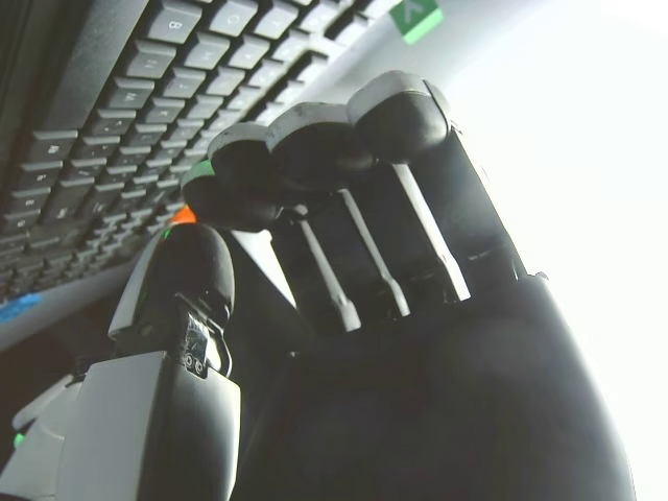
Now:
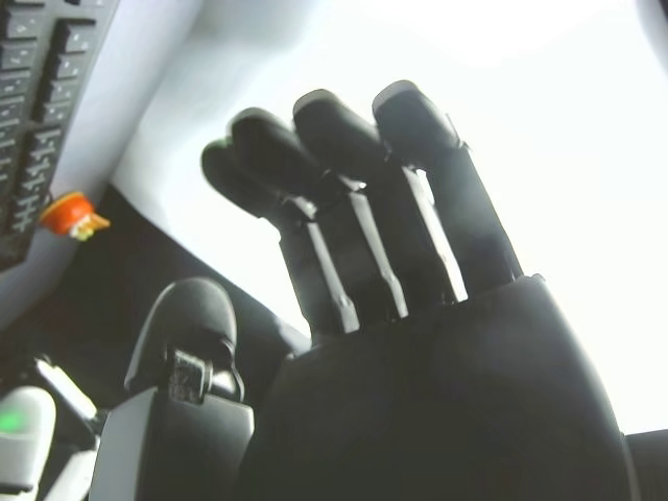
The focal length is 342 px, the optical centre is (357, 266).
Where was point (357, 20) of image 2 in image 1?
[492, 76]
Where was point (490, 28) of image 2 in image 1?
[625, 101]
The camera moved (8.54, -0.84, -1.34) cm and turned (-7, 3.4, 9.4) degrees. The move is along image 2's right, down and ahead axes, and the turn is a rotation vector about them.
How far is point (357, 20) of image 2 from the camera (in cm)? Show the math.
Match in image 1: (492, 76)
Lens distortion: small
Without the rotation = (492, 76) rotated by (7, -3.4, -9.4) degrees = (441, 2)
Disparity in x = 441 - 357 = 84 px
Pixels from centre = 441 - 357 = 84 px
Depth = (focal length * move right - pixels from centre * move ahead) / disparity = (342 * 8.54 - 84 * (-1.34)) / 84 = (2920.68 - (-112.56)) / 84 = 3033.24 / 84 = 36.1 cm
